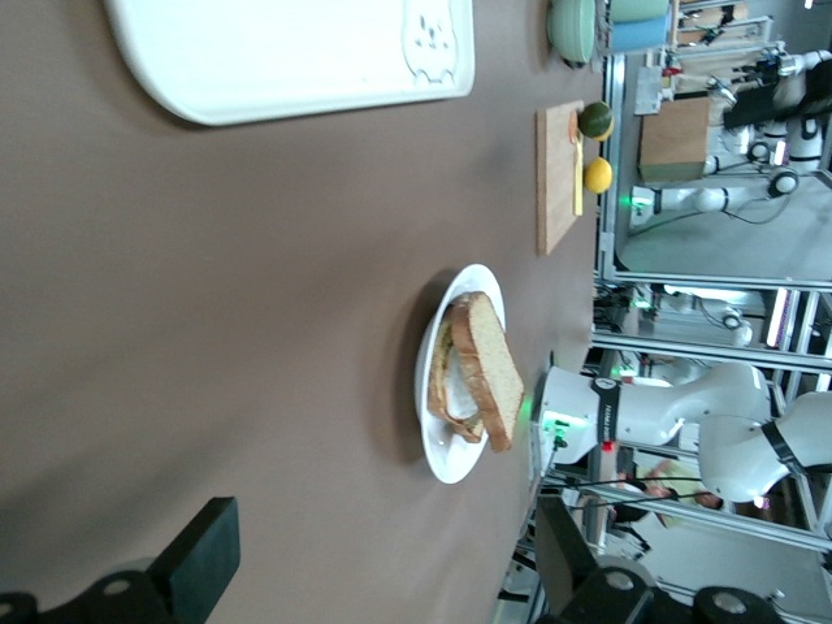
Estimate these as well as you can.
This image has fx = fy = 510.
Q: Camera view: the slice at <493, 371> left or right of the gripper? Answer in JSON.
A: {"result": "right"}
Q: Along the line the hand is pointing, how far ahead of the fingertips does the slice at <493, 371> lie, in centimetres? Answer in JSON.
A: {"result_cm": 32.4}
